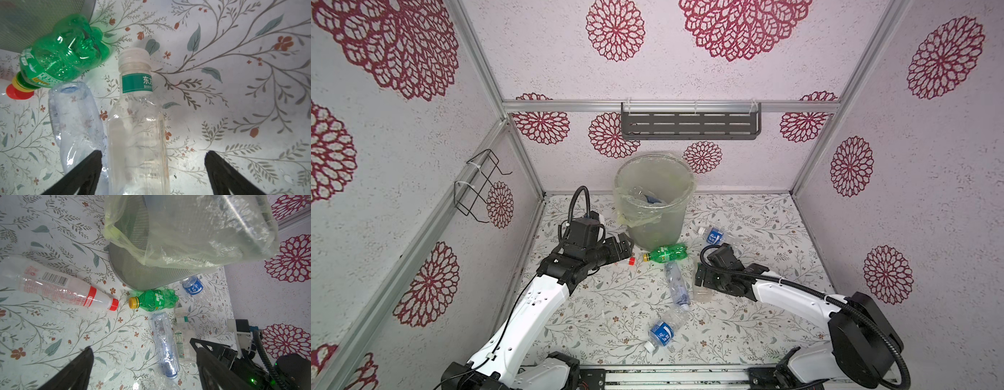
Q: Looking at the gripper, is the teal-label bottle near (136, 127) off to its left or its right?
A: Left.
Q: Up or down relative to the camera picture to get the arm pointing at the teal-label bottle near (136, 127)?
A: Up.
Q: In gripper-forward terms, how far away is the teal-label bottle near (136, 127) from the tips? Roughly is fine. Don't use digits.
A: Two centimetres.
